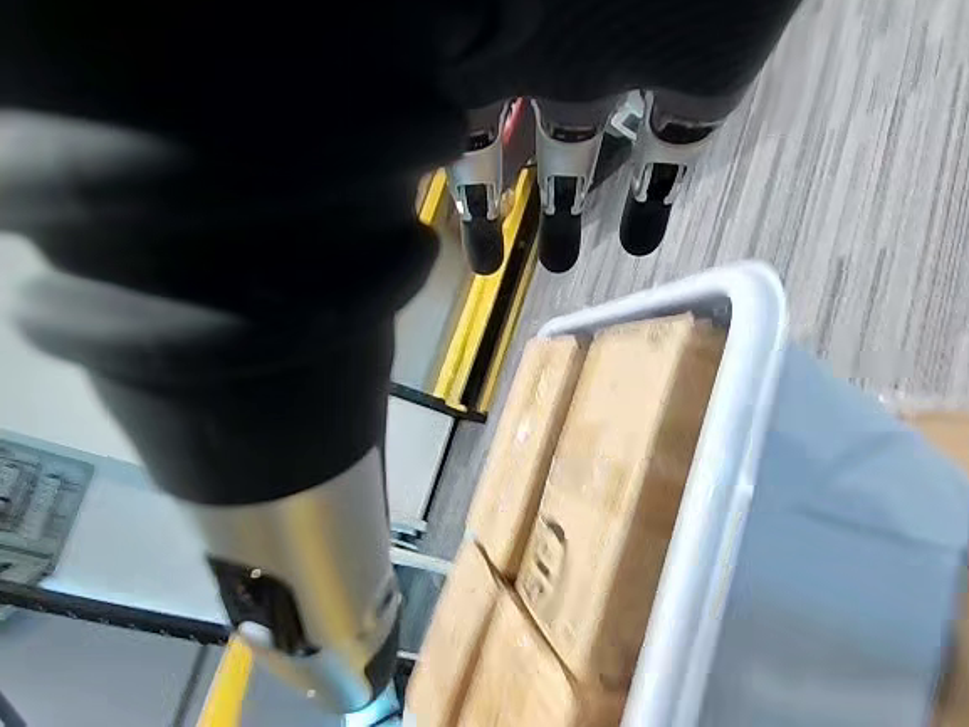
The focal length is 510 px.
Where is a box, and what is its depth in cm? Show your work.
Position in the image: (625, 450)
Edges: (565, 663), (660, 319)
Span in pixels = sqrt((660 - 565)**2 + (663 - 319)**2) = 357 px
Real span ~ 24.9 cm
Distance = focal length * real span / span in pixels = 510 * 24.9 / 357 = 35.6 cm
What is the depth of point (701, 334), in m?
0.357
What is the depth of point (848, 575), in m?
0.314
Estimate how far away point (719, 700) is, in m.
0.276
